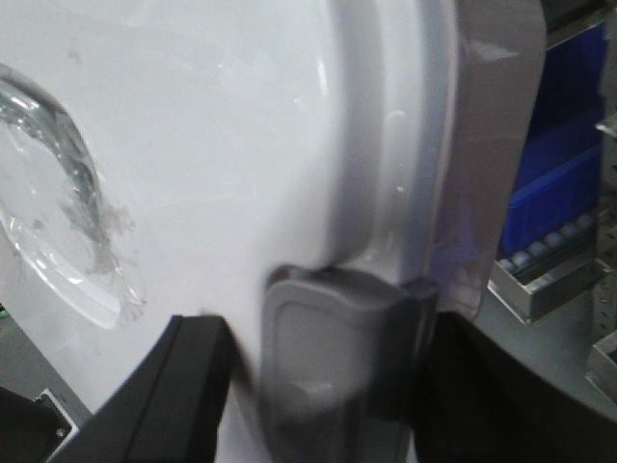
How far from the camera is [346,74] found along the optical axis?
0.07 m

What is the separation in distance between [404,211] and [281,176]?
22mm

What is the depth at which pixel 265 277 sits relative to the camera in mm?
98

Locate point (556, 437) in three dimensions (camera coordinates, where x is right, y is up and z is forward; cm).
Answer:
(3.4, -3.0, 6.6)

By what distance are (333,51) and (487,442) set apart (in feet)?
0.20

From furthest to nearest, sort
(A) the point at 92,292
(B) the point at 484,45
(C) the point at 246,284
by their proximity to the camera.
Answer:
(A) the point at 92,292
(C) the point at 246,284
(B) the point at 484,45

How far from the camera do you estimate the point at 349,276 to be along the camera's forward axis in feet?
0.28

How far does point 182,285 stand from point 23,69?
0.08m

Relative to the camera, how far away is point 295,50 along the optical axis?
74 mm

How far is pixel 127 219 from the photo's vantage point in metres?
0.13

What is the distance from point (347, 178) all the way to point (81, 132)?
0.09 m

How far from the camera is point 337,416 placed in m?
0.09

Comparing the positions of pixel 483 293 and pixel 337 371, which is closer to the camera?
pixel 337 371

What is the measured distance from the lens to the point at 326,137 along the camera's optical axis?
0.252 ft

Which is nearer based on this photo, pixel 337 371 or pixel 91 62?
pixel 337 371

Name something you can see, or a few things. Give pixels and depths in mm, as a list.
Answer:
- bin (194,144): 98 mm

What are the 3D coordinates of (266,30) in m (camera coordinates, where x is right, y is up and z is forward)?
(-0.007, 0.029, 0.076)

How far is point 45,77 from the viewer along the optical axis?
5.07 inches
